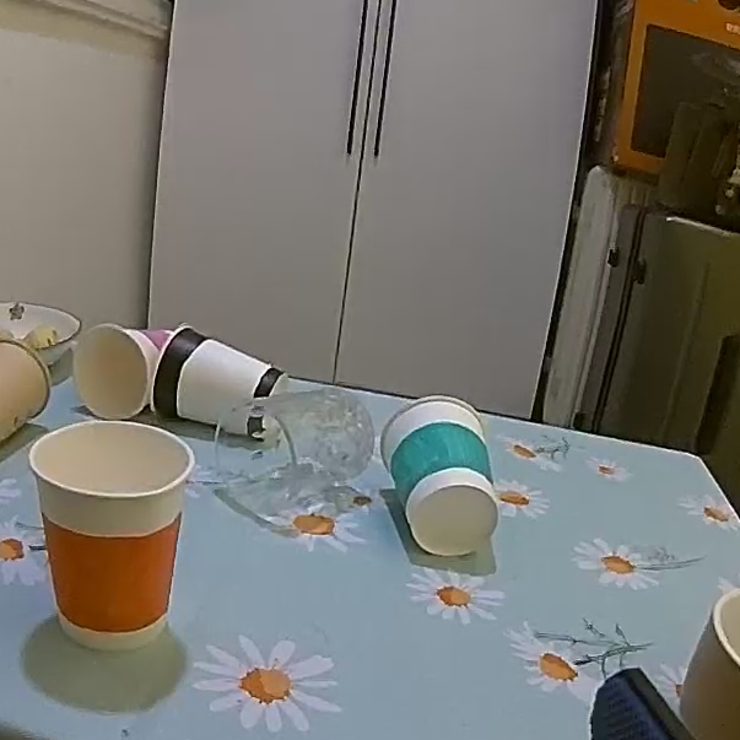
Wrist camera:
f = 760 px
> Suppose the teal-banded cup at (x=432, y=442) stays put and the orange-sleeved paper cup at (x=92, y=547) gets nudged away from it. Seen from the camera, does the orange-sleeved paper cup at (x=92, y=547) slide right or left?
Left
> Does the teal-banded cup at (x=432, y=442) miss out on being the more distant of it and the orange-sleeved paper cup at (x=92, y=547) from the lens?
No
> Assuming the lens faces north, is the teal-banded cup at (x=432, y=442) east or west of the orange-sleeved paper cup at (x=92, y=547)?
East
